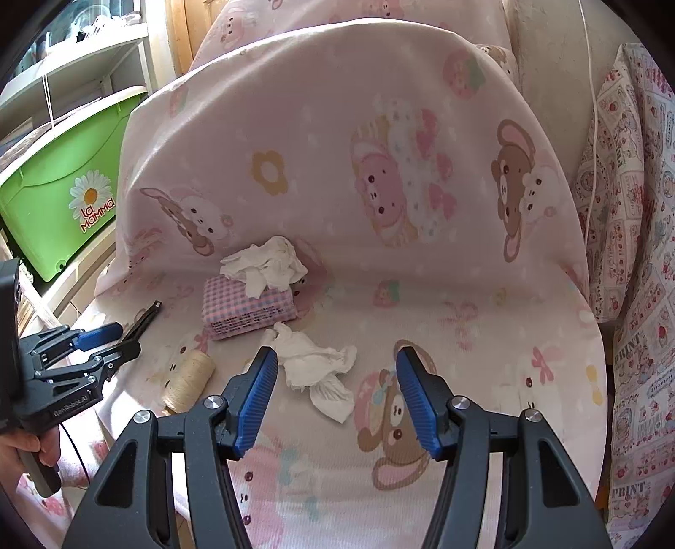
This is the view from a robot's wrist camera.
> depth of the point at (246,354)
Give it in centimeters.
17.9cm.
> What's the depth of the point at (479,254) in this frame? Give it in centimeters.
15.9cm.
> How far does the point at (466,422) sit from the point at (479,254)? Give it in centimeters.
13.0cm.
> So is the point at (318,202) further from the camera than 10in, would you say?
No.
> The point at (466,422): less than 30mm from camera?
No.
